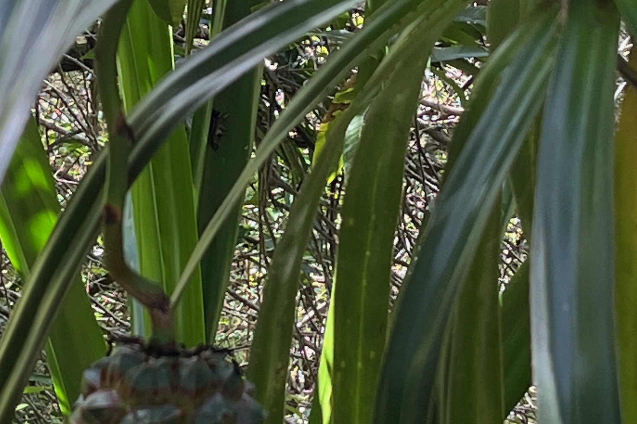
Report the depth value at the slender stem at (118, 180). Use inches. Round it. 49 inches
